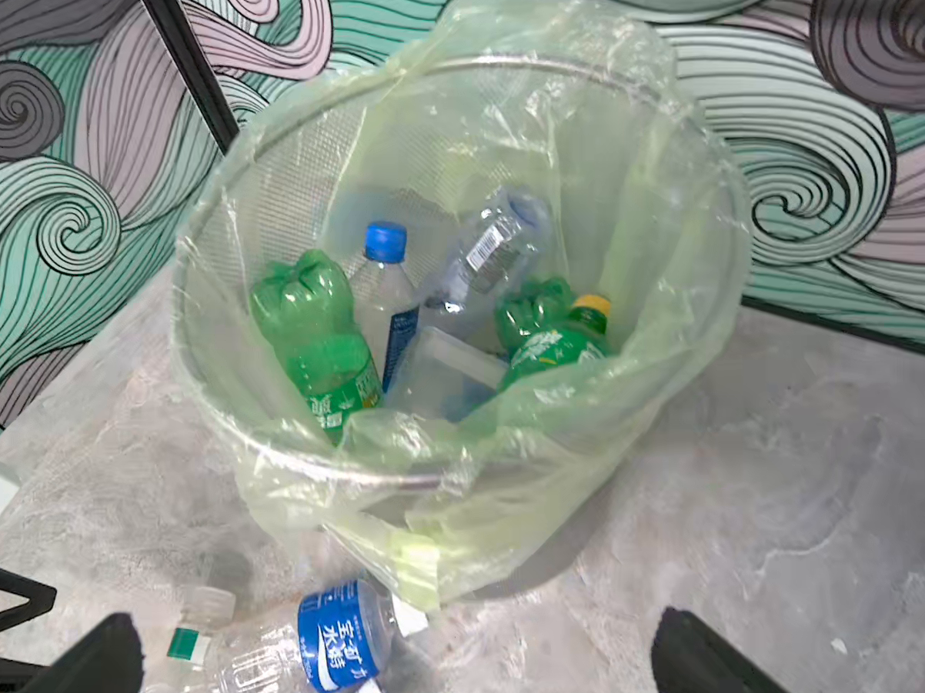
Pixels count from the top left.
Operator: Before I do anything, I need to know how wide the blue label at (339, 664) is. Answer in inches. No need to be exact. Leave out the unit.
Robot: 2
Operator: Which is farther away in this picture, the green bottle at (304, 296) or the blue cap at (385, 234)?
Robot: blue cap
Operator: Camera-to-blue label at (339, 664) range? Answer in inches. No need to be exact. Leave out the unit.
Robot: 14
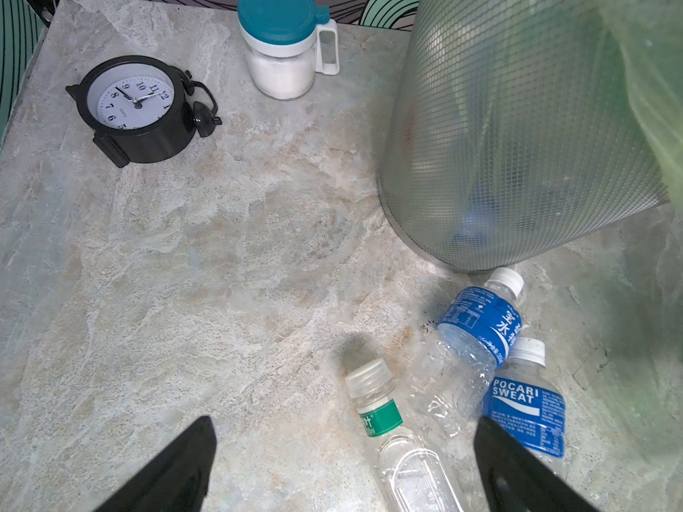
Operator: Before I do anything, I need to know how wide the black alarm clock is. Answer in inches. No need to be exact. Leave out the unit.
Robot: 5
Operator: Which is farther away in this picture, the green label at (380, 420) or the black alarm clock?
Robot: black alarm clock
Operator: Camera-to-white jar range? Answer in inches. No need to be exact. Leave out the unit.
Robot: 13
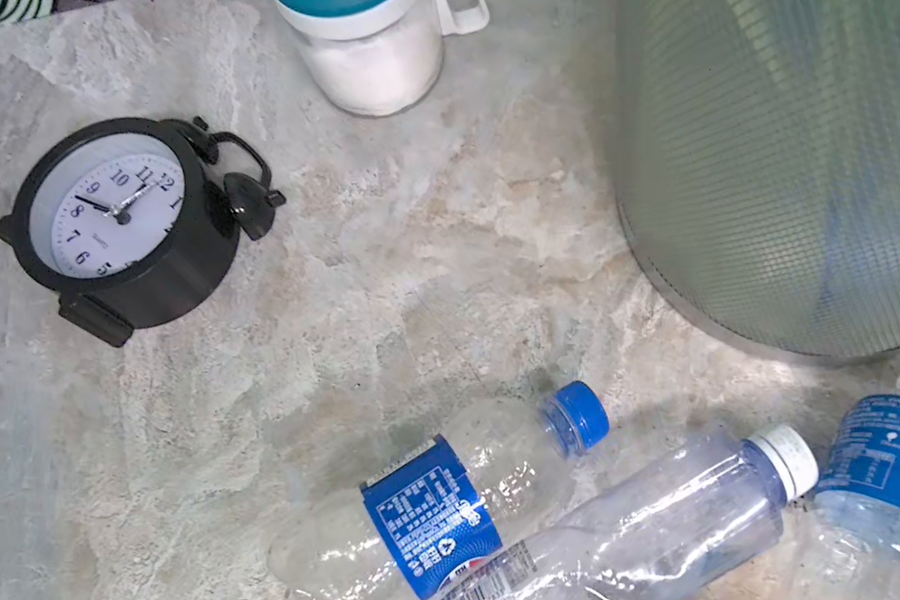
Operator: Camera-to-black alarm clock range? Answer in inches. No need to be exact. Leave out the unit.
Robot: 13
